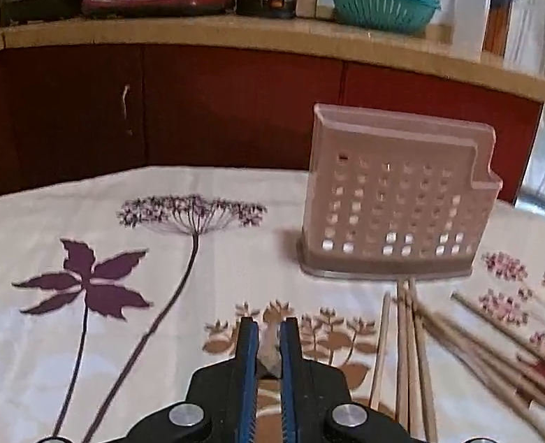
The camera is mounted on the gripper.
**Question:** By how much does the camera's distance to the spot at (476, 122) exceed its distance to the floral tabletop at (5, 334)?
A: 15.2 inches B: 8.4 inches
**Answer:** A

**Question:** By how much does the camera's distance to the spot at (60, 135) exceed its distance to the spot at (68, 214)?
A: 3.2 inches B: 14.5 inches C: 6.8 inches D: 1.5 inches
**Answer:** B

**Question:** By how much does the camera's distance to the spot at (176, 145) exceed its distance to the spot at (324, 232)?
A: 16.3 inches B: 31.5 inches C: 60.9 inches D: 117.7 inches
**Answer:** A

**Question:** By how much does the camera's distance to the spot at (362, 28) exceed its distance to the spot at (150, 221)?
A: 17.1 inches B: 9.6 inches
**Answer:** A

